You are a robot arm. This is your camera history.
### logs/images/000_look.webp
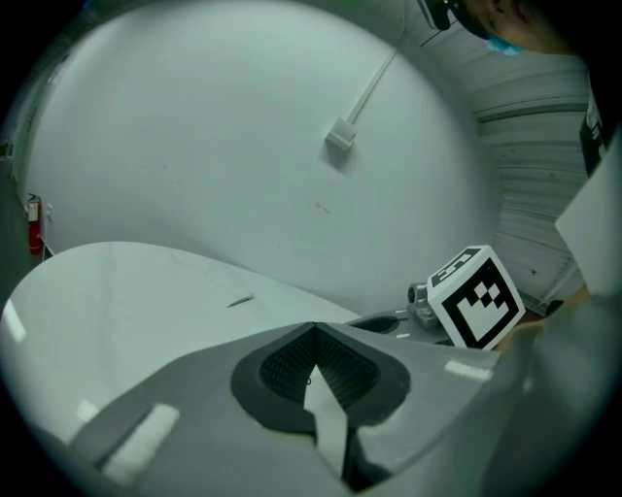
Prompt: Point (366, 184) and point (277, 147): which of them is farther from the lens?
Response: Point (366, 184).

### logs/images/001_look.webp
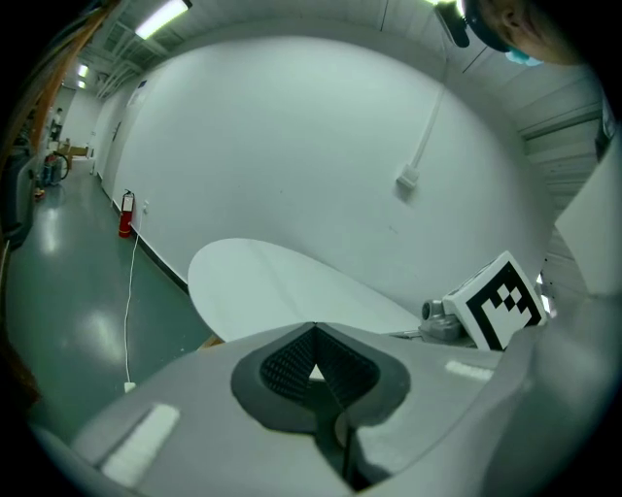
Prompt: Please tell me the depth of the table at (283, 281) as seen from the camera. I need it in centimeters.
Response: 39.6 cm.

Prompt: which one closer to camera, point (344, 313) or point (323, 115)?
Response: Point (344, 313).

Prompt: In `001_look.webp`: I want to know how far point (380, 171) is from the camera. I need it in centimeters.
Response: 61.8 cm.

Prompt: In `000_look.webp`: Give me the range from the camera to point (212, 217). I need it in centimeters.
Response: 42.7 cm.

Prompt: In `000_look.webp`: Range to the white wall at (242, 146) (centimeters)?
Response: 38.6 cm.

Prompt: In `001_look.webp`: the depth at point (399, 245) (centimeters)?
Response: 67.8 cm.

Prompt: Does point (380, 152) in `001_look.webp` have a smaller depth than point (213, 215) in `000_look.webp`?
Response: No.

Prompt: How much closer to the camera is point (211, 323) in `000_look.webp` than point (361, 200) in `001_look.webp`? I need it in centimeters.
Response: 43.0 cm.

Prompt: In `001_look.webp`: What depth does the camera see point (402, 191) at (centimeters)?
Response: 62.3 cm.

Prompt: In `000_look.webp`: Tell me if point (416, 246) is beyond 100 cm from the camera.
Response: No.

